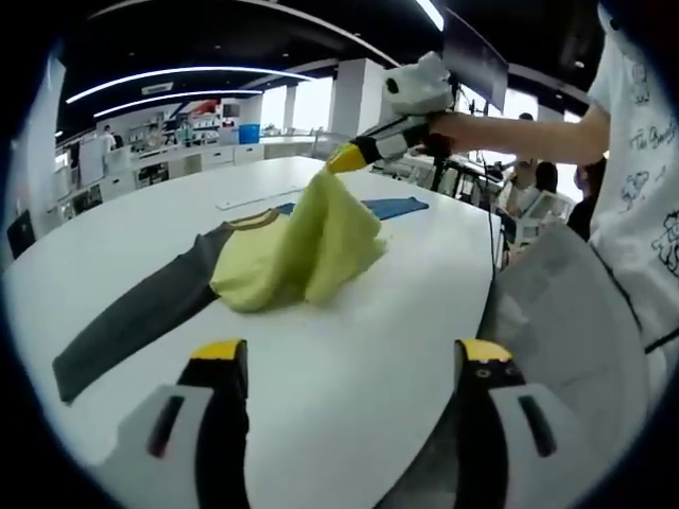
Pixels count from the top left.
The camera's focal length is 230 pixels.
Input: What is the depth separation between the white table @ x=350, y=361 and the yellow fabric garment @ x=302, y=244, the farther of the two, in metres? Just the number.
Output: 0.058
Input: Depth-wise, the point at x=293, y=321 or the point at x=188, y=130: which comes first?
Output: point at x=293, y=321
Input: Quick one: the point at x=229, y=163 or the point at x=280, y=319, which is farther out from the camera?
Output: point at x=229, y=163
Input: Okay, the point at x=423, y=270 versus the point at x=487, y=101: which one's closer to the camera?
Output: point at x=423, y=270
